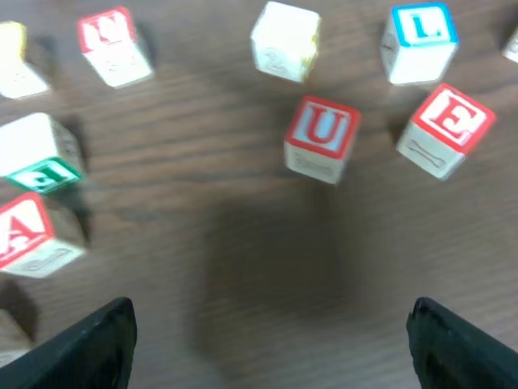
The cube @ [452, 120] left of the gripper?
No
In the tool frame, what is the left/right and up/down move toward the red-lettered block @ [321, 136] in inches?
Right 1.0 in, then up 0.9 in
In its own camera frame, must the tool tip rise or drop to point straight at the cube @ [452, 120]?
Up
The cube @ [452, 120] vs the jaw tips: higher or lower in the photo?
Higher
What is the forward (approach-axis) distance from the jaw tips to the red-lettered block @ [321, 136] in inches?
3.7 in
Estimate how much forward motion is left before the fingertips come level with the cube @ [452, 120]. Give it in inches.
3.8 in
